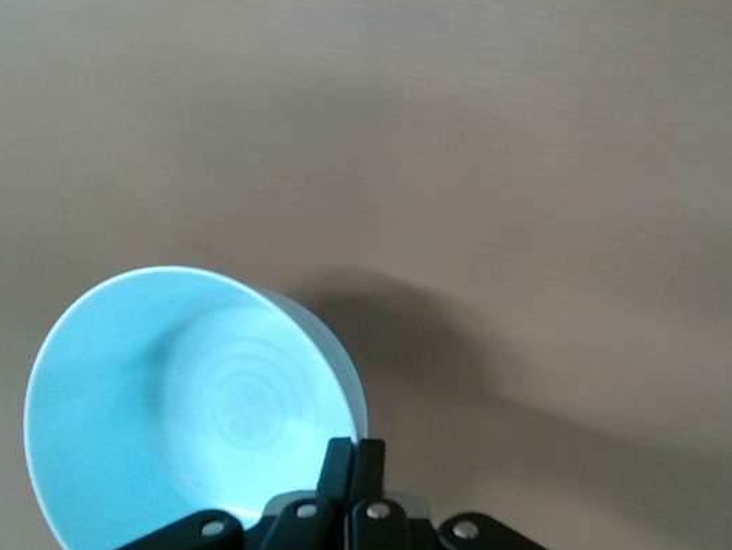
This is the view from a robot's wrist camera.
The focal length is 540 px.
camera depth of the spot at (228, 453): 8.1 in.
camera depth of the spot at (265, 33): 8.4 in.
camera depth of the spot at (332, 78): 8.1 in.
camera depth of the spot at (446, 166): 7.7 in.
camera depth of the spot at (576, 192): 7.0 in.
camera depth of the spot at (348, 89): 8.0 in.
